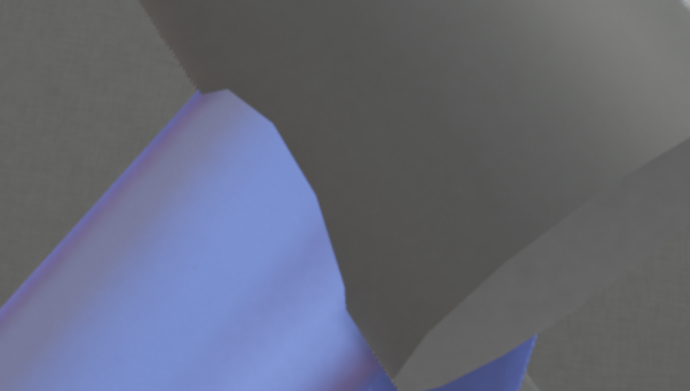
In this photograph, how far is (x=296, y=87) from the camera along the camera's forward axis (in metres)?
0.224

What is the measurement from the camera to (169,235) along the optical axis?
234 mm

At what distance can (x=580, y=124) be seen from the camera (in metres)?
0.201

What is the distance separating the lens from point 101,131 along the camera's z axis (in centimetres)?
88.9

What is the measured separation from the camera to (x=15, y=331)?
248 millimetres

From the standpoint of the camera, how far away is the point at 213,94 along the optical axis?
0.245 m

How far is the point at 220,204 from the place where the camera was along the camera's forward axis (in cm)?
23.1
